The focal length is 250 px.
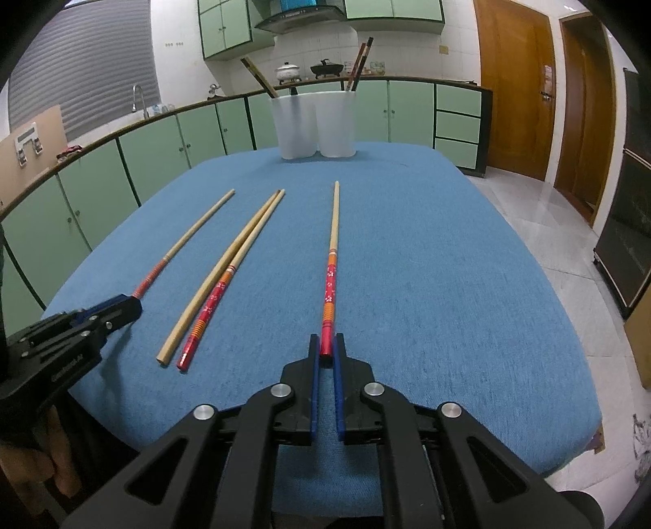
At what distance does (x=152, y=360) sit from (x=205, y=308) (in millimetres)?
53

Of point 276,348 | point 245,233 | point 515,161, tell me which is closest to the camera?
point 276,348

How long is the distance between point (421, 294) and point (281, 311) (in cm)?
9.0

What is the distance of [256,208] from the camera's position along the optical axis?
0.27 meters

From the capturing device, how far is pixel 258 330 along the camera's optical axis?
0.14m

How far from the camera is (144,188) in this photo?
3.971 feet

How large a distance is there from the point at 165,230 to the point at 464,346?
1.095ft

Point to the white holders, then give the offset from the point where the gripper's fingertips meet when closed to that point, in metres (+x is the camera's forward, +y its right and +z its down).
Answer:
[313, 122], offset (0.253, -0.022, -0.310)

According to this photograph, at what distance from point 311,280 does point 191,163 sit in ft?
6.17

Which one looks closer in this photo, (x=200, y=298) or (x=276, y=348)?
(x=276, y=348)

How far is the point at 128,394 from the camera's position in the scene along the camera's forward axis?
108 mm

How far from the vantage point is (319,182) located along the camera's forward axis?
31.6cm

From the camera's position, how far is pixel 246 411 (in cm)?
6.7

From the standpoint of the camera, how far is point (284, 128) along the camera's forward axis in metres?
0.39

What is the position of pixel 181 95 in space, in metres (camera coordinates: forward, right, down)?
(1.641, -1.412, -1.779)

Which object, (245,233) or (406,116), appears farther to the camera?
(406,116)

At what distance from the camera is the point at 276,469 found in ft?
0.28

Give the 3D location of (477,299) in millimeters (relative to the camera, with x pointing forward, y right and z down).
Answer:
(145, 101, 15)
